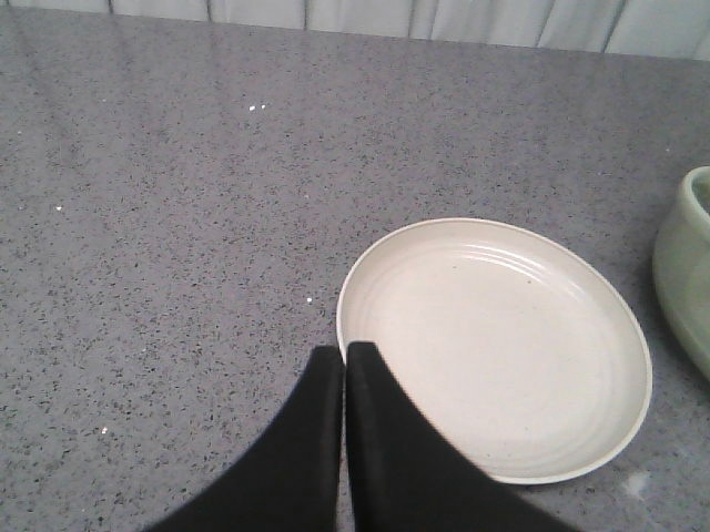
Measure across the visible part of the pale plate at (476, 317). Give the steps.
Real size ≈ 19.6 cm
Edge pixels: (383, 238), (626, 444)
Size in the image = sqrt((626 - 383)^2 + (444 - 238)^2) = 319 px
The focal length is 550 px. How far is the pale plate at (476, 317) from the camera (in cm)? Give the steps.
Depth = focal length * real size / size in the image = 550 * 19.6 / 319 = 33.8 cm
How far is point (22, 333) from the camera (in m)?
0.366
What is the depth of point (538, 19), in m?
0.666
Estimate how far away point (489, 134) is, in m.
0.552
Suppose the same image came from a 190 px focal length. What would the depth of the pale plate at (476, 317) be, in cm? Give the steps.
Depth = focal length * real size / size in the image = 190 * 19.6 / 319 = 11.7 cm
